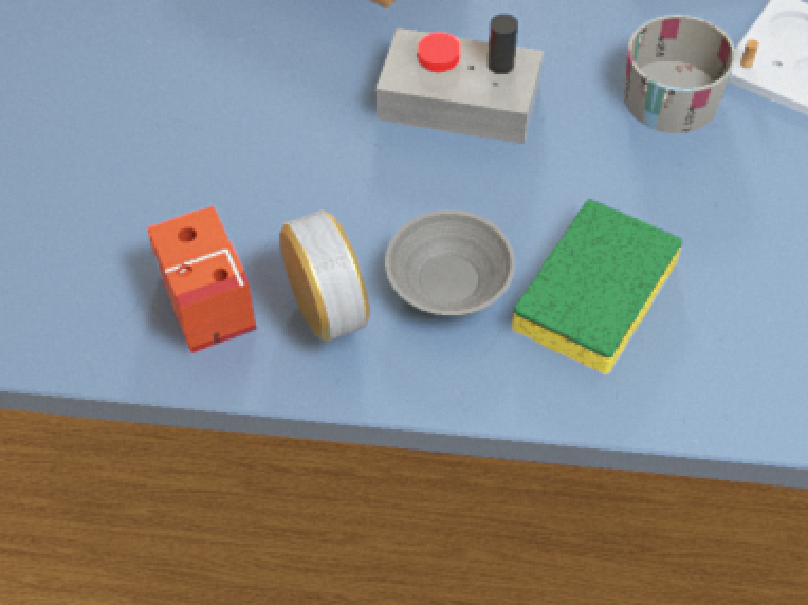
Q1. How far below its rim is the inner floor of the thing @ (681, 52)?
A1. Around 45 millimetres

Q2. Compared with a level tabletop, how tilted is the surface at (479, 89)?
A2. Around 0 degrees

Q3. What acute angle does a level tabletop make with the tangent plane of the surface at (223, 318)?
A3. Around 90 degrees

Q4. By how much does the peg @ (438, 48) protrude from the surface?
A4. Around 9 millimetres

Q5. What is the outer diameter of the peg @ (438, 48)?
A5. Around 33 millimetres

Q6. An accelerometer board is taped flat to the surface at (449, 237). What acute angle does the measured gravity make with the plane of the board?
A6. Around 49 degrees

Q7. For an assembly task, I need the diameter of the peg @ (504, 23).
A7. Around 21 millimetres

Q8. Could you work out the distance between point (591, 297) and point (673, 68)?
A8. Around 246 millimetres

